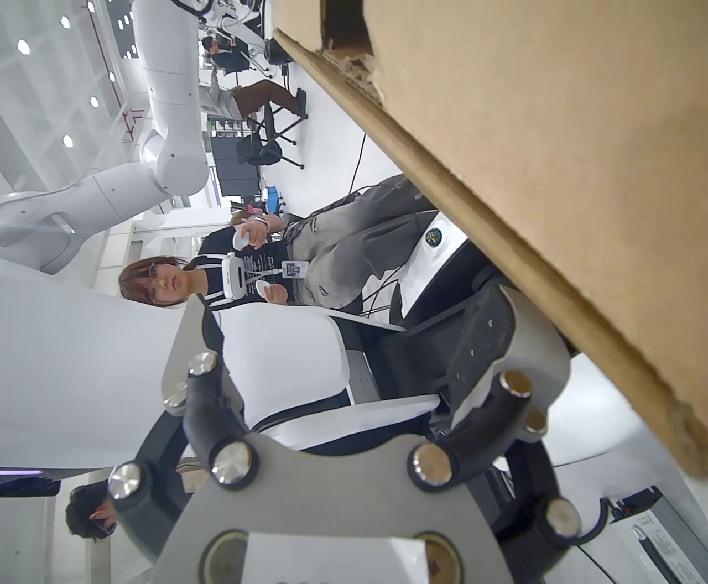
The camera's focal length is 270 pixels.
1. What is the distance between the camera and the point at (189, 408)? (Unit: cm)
I'd estimate 7.1cm.
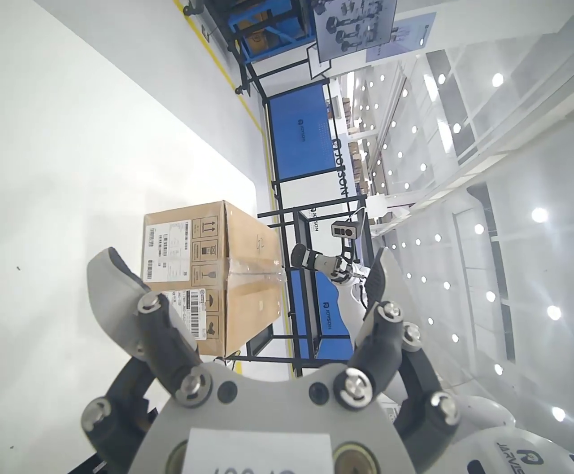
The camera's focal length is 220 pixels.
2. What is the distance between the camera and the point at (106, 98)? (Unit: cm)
I'd estimate 33.3cm.
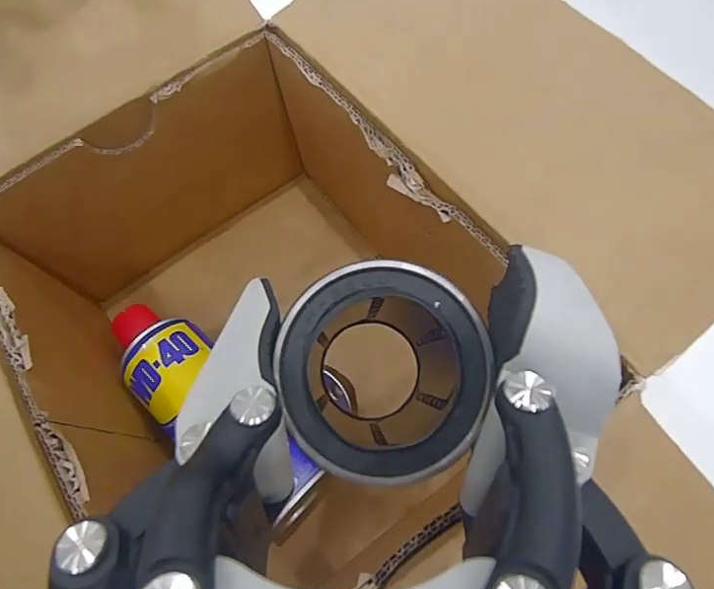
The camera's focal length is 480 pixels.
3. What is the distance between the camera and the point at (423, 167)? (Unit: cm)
I'd estimate 25.2cm.
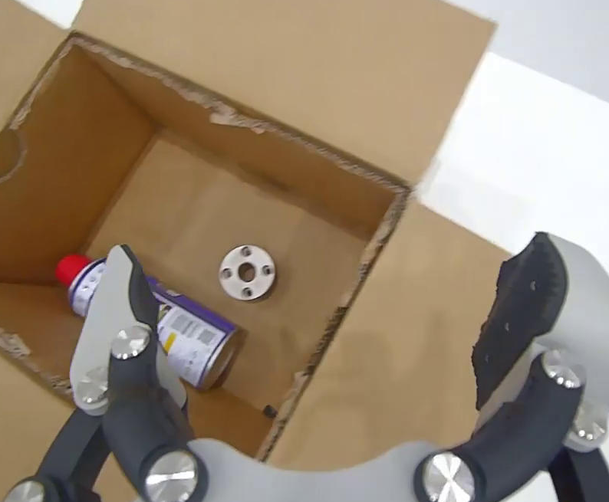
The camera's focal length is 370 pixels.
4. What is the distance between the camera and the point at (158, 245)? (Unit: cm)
I'd estimate 41.8cm.
